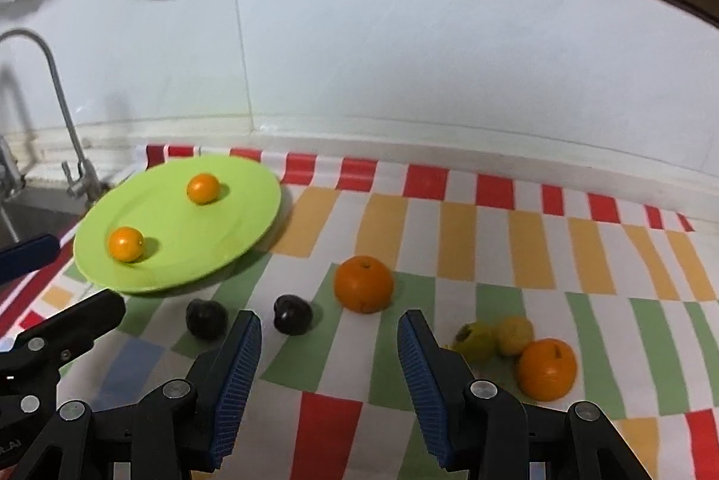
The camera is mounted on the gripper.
Question: Would nudging the camera rightward bring the green fruit at [514, 333] closer to the middle of the view?
Answer: yes

Question: The arm sets a ruler down so it separates the green fruit at [514, 333] from the large orange at [361, 279]. Which side of the ruler is the green fruit at [514, 333] on in the image, left or right?
Answer: right

